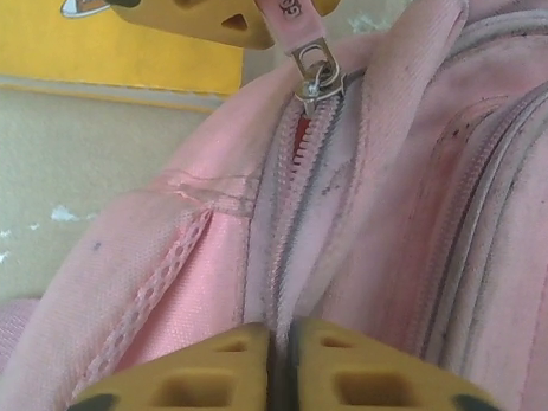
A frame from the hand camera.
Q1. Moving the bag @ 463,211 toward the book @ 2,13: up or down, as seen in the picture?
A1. Up

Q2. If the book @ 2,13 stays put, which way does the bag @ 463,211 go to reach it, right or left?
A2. Left

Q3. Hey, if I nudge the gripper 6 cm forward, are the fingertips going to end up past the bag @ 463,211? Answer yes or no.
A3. Yes

